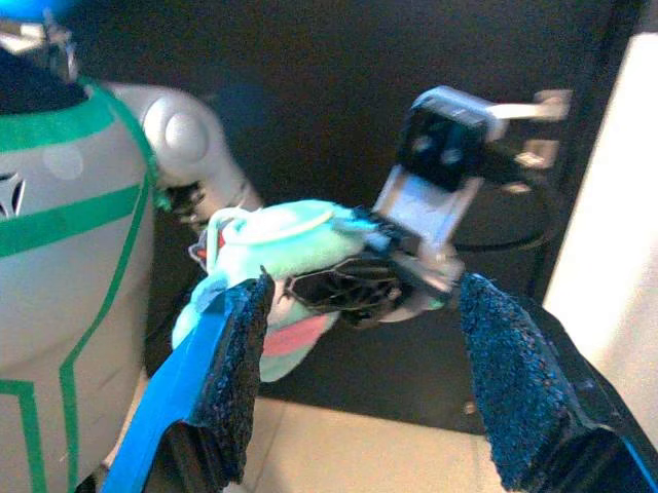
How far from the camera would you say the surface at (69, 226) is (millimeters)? 231 mm
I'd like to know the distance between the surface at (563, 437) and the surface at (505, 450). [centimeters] 1.8 cm
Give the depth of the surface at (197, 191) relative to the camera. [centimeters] 35.6 cm
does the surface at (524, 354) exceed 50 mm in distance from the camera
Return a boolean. true
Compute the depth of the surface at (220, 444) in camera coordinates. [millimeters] 72 mm
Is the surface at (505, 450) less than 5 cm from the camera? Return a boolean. false
